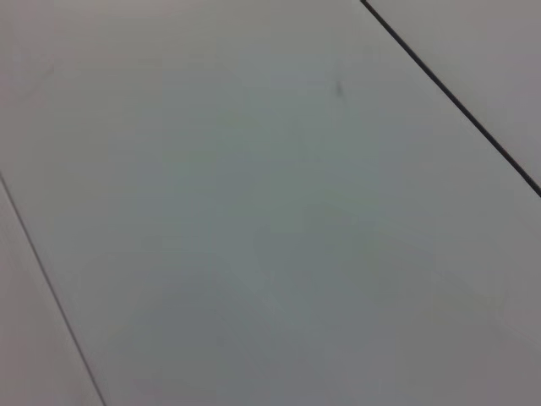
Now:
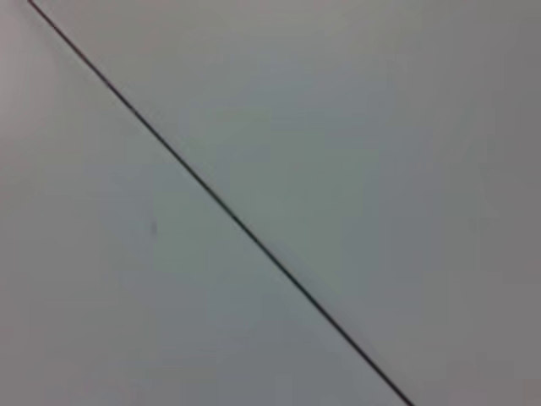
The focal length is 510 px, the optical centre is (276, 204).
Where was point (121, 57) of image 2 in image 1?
out of view
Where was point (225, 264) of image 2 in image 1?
[417, 129]
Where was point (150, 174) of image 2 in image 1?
[335, 26]
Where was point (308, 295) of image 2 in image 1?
[517, 168]
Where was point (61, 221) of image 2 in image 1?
[242, 79]
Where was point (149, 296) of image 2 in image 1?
[331, 160]
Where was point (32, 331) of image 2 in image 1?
[219, 188]
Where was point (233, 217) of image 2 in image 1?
[430, 75]
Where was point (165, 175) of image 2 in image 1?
[351, 27]
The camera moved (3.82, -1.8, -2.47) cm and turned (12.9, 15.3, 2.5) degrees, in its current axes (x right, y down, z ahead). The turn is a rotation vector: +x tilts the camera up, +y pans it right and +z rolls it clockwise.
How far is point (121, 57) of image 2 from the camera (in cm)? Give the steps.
Same point in image 1: out of view, so can't triangulate
Depth by eye ≈ 45.6 cm
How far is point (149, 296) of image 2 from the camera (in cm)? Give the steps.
Same point in image 1: (331, 160)
Lens distortion: small
With the camera's turn undone = (331, 160) rotated by (-12.9, -15.3, -2.5) degrees = (194, 277)
Parallax in x = 194 - 149 = 45 px
Pixels from centre = 194 - 276 = -82 px
Depth = (focal length × move right - pixels from centre × move ahead) / parallax = (510 × 3.82 - (-82) × (-2.47)) / 45 = (1948.2 - 202.54) / 45 = 1745.66 / 45 = 38.8 cm
